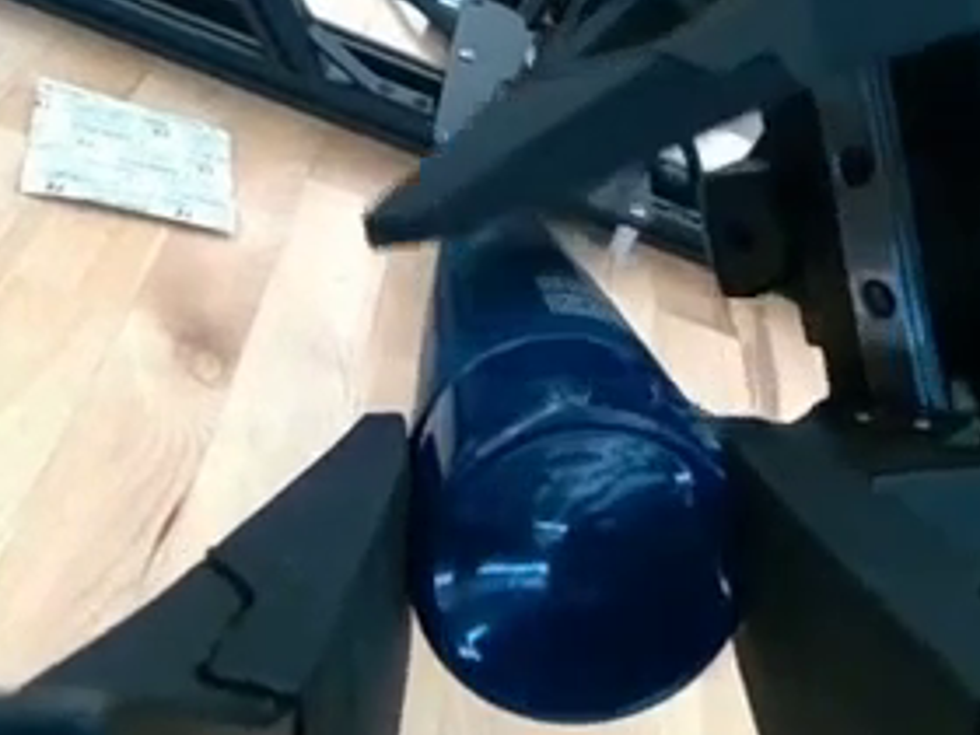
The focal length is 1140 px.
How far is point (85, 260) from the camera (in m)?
0.45
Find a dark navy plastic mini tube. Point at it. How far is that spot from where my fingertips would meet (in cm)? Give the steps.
Where the fingertips would meet: at (579, 470), depth ≈ 10.9 cm
Dark navy plastic mini tube: at (565, 495), depth ≈ 9.0 cm
Ahead = object depth - fingertip depth = 9.0 - 10.9 = -1.9 cm
Right of the fingertips ≈ -0.3 cm
Down from the fingertips ≈ -0.1 cm
Total distance = sqrt(ahead^2 + right^2 + down^2) = sqrt((-1.9)^2 + (-0.3)^2 + (-0.1)^2) = 1.9 cm
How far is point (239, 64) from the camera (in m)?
0.59
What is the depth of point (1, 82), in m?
0.52
